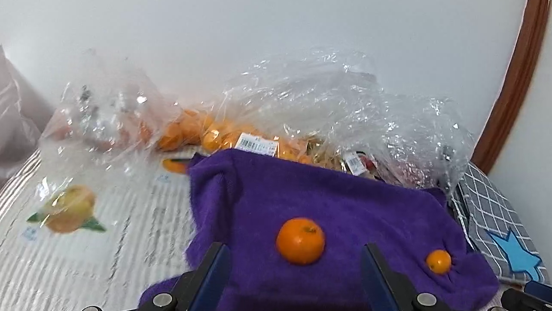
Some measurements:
Determine whether the smaller orange at (300, 243) is wider than 3 centimeters.
Answer:
Yes.
Which one is more in the foreground, the purple towel or the smaller orange at (300, 243)?
Answer:
The smaller orange.
How far are the smaller orange at (300, 243) and the purple towel at (245, 196) from each other, in centimetres?
Answer:
10.4 centimeters.
